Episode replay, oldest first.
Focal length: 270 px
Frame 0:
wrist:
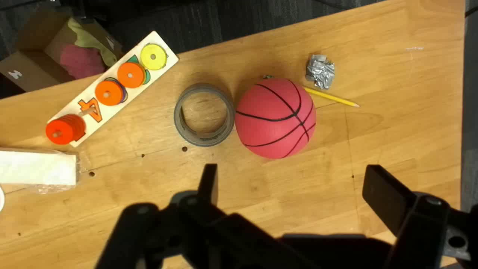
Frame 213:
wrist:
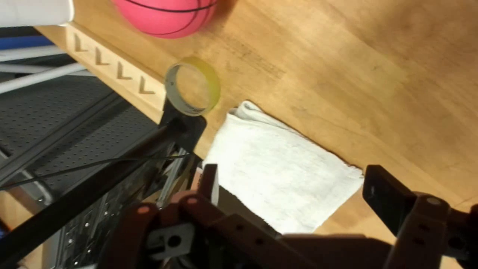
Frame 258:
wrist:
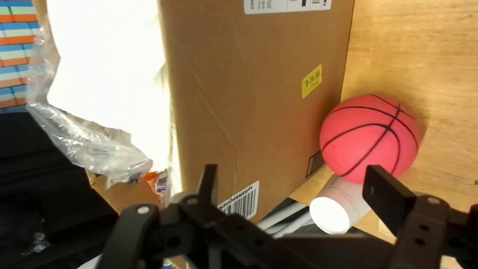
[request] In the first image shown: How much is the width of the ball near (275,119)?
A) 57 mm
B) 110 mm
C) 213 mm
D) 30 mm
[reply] B) 110 mm
